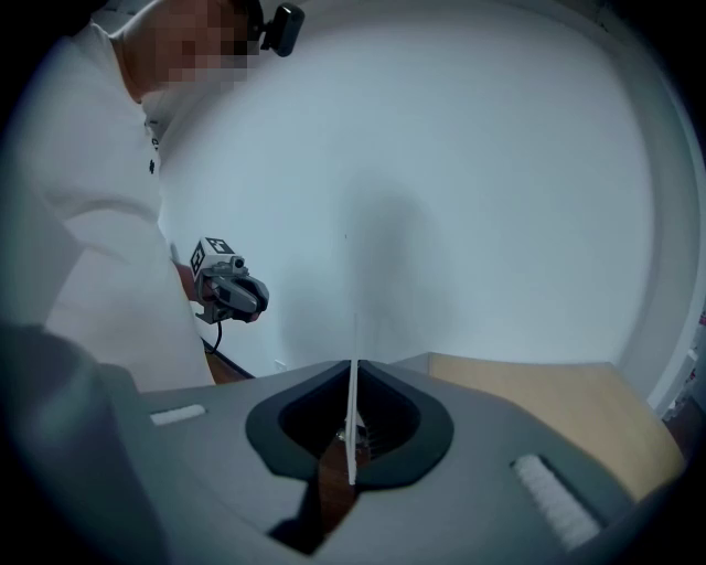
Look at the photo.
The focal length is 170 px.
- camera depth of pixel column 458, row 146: 37 centimeters
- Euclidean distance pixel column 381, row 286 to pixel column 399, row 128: 53 centimeters
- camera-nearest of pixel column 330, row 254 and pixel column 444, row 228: Pixel column 444, row 228
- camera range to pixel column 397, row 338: 58 centimeters
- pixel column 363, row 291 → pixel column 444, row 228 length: 33 centimeters
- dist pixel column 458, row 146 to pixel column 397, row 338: 66 centimeters
